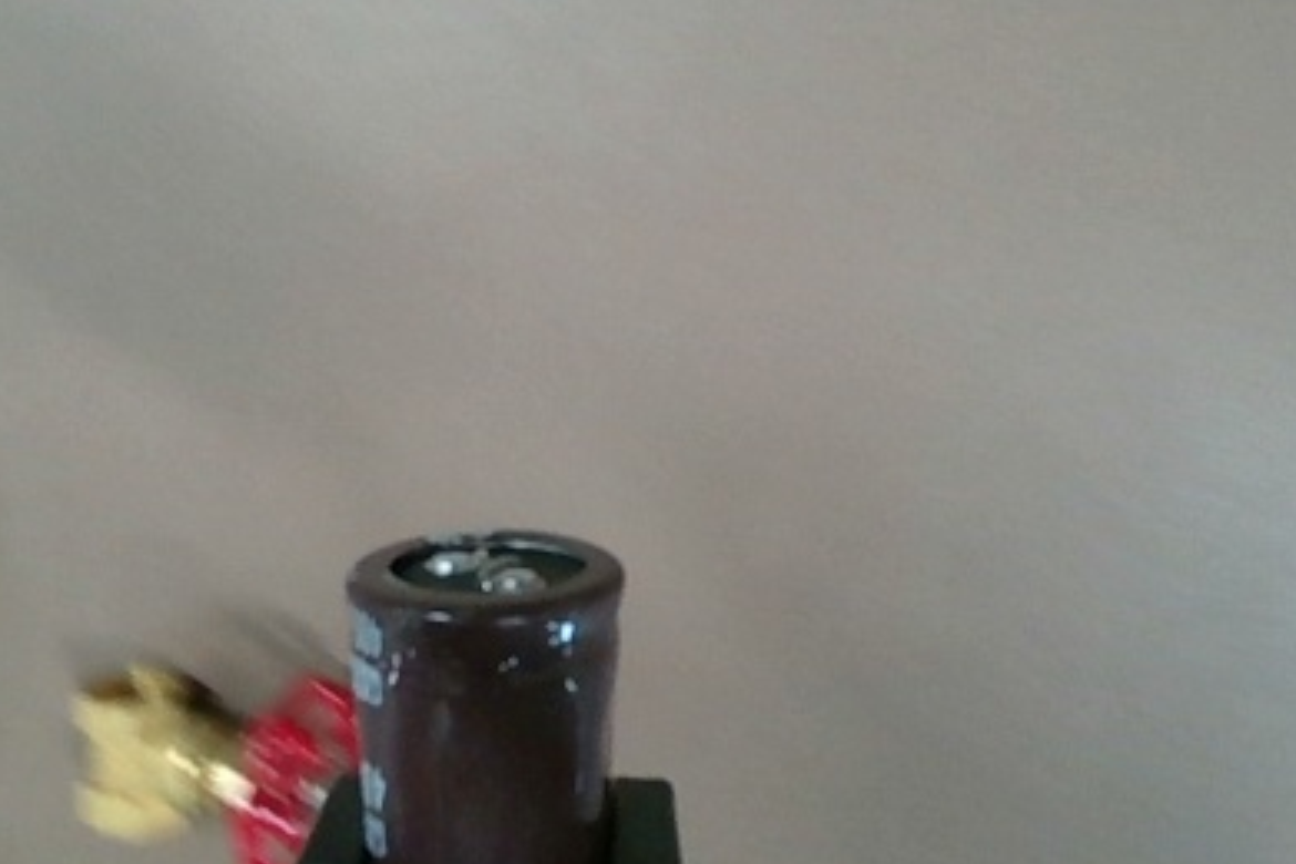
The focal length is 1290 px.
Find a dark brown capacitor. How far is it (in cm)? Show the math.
Location: (483, 629)
Endpoints: (367, 842), (606, 842)
Apparent span = 606 - 367 = 239 px
Physical span ≈ 2.5 cm
Depth = focal length × physical span / apparent span = 1290 × 2.5 / 239 = 13.5 cm
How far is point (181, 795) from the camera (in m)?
0.31
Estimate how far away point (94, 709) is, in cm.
31.0
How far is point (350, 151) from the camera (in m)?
0.30
